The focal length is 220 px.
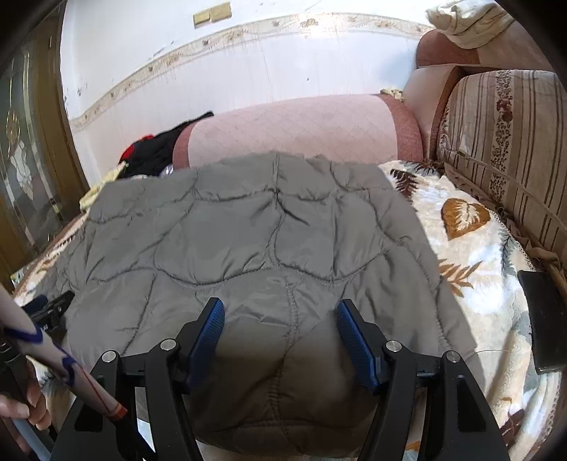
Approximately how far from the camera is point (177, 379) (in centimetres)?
5.8

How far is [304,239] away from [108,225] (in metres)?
0.244

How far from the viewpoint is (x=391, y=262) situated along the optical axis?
0.449ft

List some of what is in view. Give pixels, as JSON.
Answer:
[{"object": "striped back cushion", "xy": [503, 142]}]

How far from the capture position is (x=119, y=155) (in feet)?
2.961

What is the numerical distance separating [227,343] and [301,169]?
0.187 m

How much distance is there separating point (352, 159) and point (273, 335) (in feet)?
1.806

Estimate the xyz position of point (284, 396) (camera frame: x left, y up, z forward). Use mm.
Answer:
(-2, -73, 87)

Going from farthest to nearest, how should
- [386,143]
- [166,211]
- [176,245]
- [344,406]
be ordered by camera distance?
[386,143]
[166,211]
[176,245]
[344,406]

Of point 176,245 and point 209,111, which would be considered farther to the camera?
point 209,111

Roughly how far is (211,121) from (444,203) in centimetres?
69.4

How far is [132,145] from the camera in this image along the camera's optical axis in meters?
0.786

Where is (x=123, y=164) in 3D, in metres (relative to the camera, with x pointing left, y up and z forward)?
(0.704, 0.363, 0.740)

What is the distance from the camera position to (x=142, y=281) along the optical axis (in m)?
0.138

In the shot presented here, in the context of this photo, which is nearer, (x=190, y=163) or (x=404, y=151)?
(x=404, y=151)

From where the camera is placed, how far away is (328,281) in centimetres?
13.7

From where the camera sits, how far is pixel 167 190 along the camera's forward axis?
0.748 feet

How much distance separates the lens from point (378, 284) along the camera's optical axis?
0.127 m
